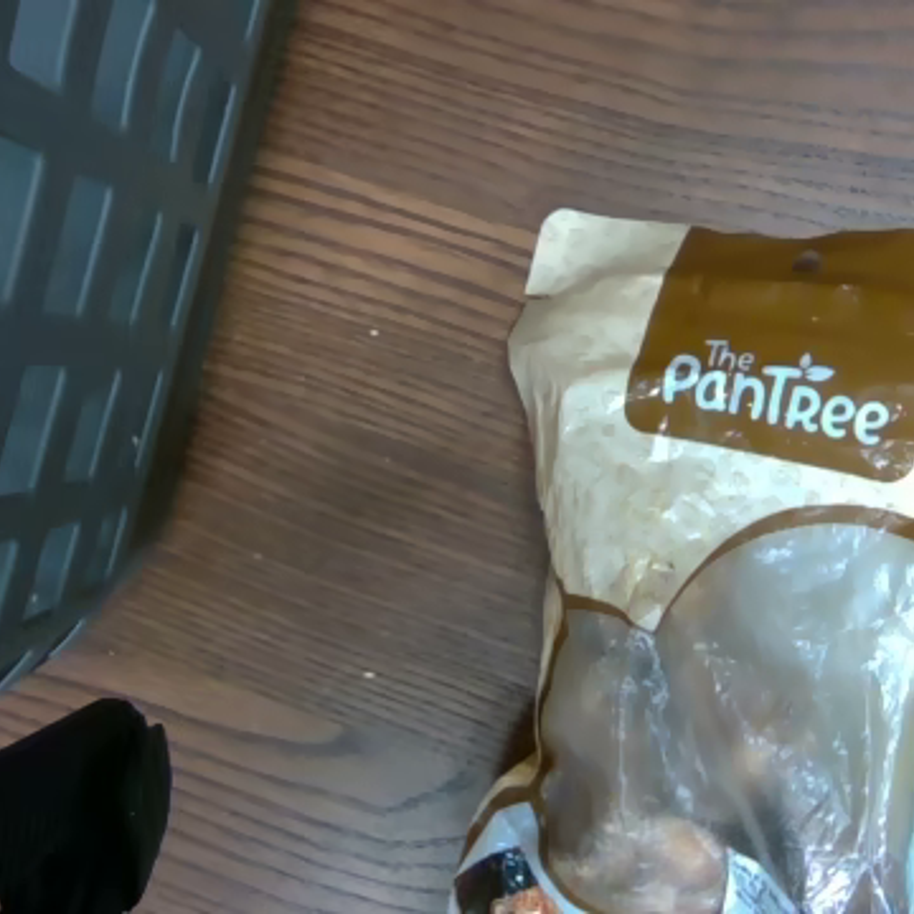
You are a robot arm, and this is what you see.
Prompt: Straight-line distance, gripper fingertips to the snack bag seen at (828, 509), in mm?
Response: About 121 millimetres

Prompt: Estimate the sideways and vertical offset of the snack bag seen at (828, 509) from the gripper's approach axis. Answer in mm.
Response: Right 66 millimetres, down 24 millimetres

